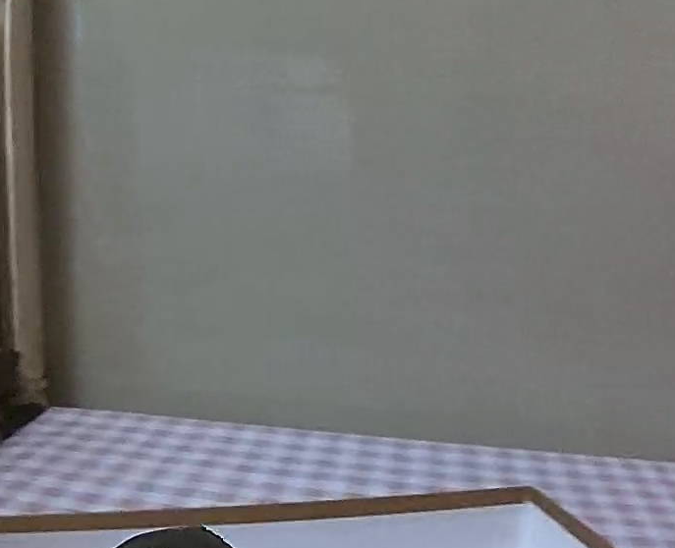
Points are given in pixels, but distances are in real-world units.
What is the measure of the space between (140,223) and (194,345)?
0.132m

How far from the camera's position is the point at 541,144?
2.141 feet

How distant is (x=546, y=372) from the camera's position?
2.192 ft

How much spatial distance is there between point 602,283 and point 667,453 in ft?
0.582

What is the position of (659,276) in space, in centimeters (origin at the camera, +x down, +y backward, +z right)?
(-1.1, -64.7, 30.5)

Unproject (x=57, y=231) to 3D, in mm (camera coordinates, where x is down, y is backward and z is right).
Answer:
(-50, -717, -283)

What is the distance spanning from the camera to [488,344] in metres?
0.673

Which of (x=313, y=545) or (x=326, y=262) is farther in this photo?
(x=326, y=262)

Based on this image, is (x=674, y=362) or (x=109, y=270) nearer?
(x=674, y=362)

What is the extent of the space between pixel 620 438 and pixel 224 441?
0.378 meters

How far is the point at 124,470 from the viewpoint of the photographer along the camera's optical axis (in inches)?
20.75

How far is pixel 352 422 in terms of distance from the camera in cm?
69.5

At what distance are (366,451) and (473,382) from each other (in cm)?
13.4

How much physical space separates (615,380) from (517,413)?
102mm

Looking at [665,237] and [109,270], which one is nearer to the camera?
[665,237]

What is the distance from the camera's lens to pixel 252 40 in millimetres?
677

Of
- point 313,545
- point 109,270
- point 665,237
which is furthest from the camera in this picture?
point 109,270

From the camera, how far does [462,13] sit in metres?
0.651

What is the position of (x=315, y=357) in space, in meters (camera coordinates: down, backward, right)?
(0.079, -0.696, -0.020)

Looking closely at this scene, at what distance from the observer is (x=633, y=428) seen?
661 millimetres

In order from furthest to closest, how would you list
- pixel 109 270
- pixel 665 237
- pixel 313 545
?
1. pixel 109 270
2. pixel 665 237
3. pixel 313 545

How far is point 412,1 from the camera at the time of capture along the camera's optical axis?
2.153 feet

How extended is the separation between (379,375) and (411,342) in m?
0.044
